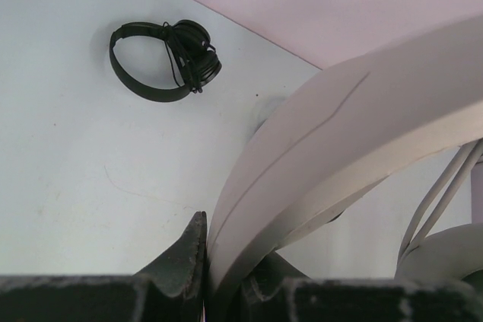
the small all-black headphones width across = 0.17 m
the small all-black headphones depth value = 0.54 m
